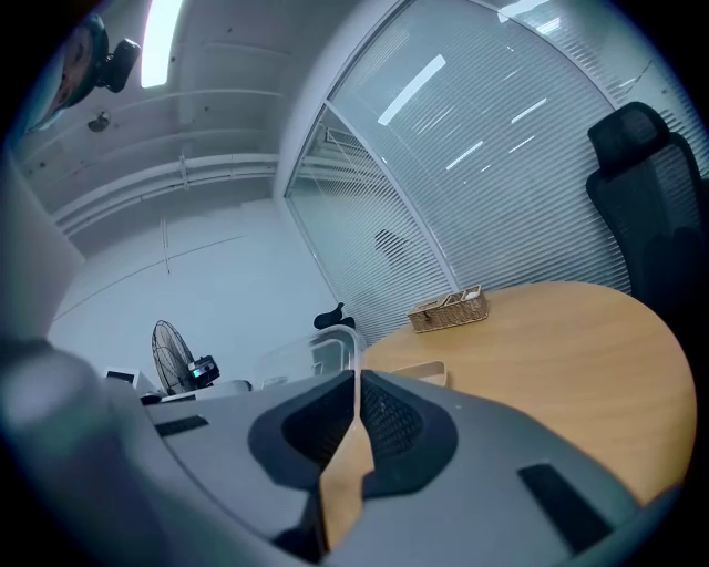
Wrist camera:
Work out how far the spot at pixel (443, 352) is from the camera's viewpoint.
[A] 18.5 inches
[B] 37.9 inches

A

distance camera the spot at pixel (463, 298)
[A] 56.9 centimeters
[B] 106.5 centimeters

A

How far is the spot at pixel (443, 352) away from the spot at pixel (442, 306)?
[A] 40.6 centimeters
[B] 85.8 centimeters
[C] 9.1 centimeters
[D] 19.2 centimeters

D

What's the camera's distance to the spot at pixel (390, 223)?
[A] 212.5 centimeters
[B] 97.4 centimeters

B

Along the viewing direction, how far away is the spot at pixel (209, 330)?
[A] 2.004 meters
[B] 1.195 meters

B

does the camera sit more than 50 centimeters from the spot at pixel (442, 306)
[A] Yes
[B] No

A

